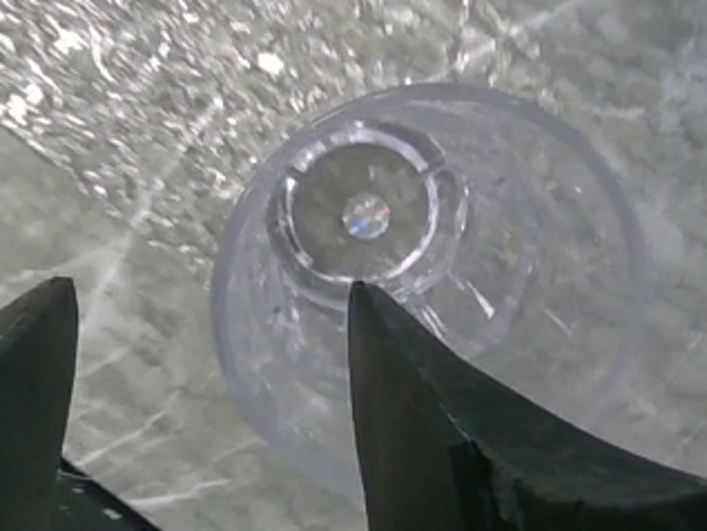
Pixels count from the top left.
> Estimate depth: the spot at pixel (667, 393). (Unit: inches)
Depth: 11.5 in.
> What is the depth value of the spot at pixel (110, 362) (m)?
0.263 m.
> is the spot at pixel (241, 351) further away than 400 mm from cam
No
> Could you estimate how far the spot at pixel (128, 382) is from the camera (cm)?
26.6 cm from the camera.
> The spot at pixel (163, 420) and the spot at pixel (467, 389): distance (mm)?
Estimated: 188 mm.
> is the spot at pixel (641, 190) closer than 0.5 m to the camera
Yes
